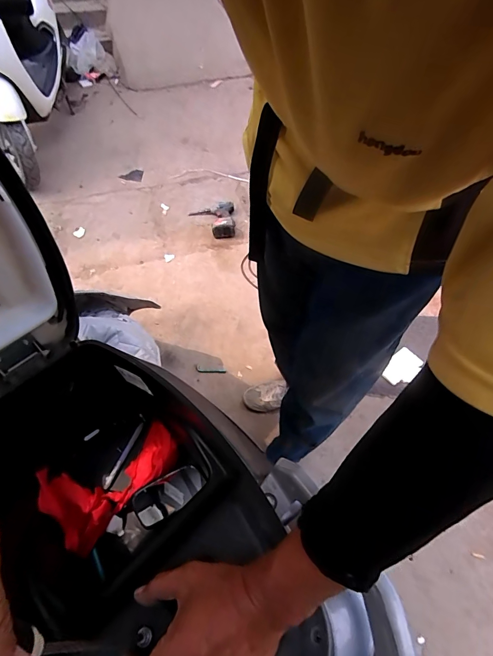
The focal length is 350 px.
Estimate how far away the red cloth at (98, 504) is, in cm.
69.2
